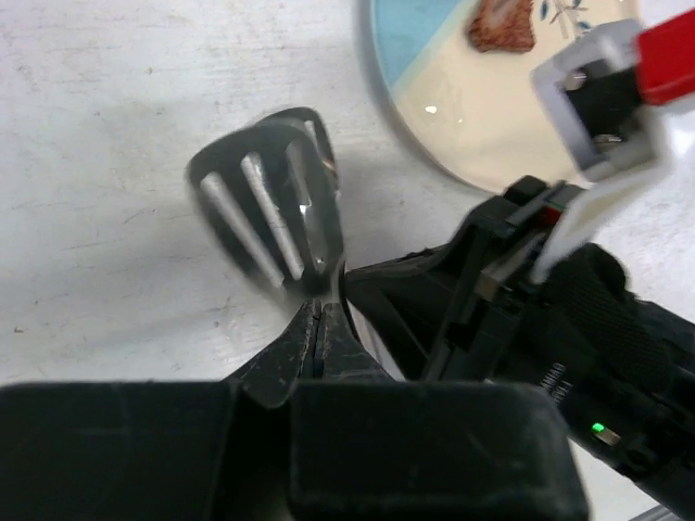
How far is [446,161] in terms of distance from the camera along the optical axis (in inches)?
10.45

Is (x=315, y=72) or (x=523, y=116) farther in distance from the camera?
(x=523, y=116)

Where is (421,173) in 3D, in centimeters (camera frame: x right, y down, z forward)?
(5.3, -5.8, 27.2)

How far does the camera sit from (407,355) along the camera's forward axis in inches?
8.34

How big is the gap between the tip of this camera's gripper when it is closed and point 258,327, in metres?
0.107

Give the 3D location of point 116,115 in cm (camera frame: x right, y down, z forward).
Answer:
(-11.4, -7.6, 21.6)

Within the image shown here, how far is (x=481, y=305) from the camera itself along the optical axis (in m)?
0.155

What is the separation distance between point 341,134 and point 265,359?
0.190 m

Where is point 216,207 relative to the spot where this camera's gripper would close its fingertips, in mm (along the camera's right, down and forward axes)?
(-39, -37, 6)

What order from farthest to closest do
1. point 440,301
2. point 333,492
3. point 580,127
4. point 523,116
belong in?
point 523,116, point 440,301, point 580,127, point 333,492

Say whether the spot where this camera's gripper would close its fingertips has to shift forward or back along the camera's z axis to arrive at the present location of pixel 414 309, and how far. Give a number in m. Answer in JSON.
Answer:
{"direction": "forward", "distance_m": 0.057}

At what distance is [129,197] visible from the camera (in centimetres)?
22.0

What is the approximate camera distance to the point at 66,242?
0.213m

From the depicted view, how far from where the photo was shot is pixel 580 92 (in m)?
0.118

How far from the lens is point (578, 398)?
145 millimetres

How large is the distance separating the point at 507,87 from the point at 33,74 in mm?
271

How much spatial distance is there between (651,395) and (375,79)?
0.696ft

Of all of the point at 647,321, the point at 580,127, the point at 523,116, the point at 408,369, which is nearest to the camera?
the point at 580,127

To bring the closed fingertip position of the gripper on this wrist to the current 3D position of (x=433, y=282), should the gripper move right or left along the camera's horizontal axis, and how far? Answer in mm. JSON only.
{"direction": "right", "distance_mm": 45}

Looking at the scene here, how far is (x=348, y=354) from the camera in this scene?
9.5 cm

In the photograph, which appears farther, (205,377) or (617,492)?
(617,492)

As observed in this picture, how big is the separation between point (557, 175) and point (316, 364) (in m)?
0.272

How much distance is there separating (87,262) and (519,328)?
20.5cm

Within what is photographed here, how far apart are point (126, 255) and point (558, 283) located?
0.661 ft

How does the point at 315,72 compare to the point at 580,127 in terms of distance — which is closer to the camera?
the point at 580,127

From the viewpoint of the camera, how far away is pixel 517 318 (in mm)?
135

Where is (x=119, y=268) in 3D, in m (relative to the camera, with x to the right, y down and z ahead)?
(-0.115, 0.002, 0.221)
